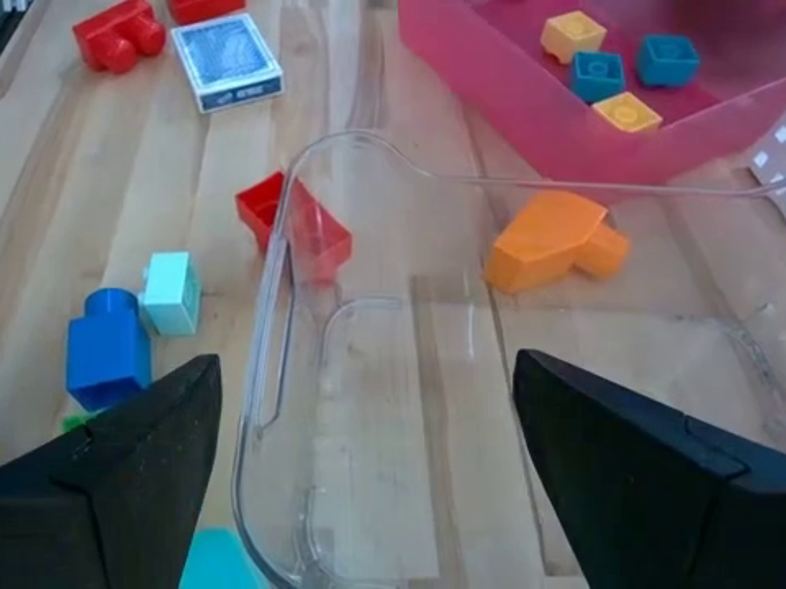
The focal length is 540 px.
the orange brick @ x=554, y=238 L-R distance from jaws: right 4.3in
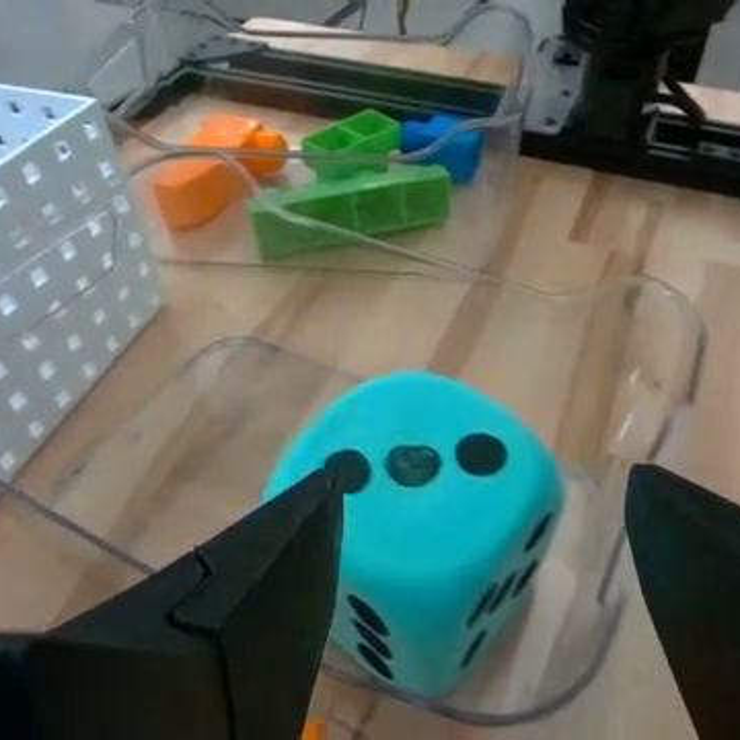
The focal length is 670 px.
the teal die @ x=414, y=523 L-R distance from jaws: left 0.6in
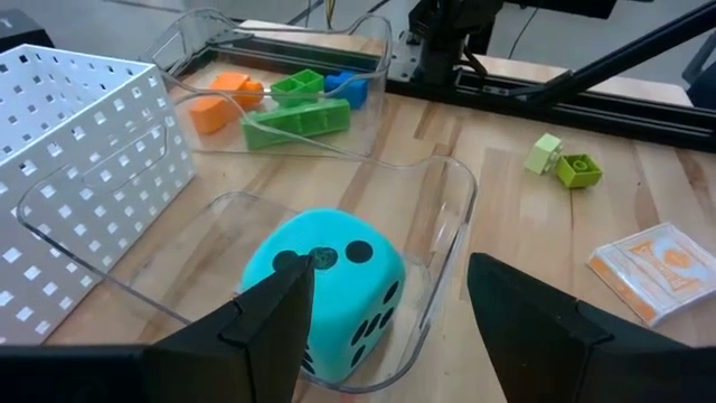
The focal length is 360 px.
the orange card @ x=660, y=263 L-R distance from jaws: right 9.3in
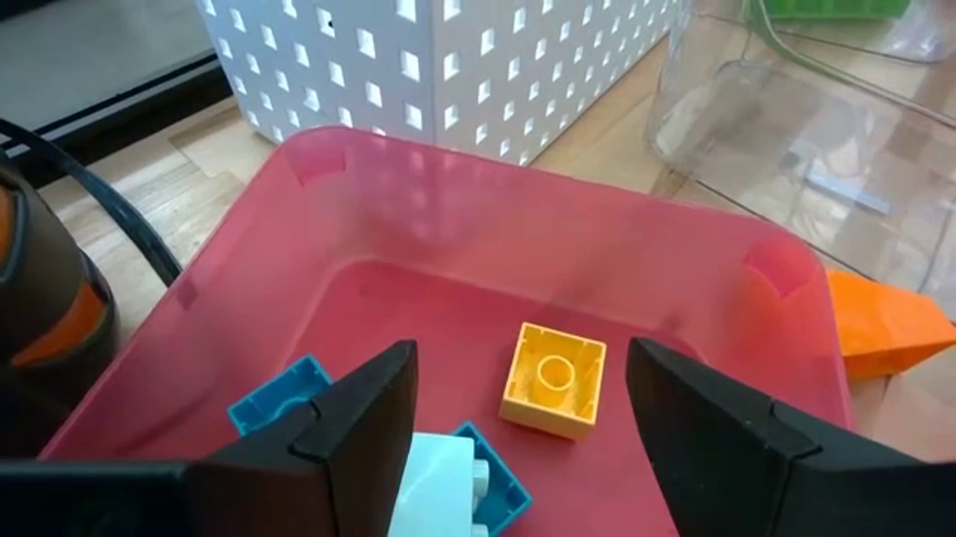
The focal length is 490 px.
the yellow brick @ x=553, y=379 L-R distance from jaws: right 0.6in
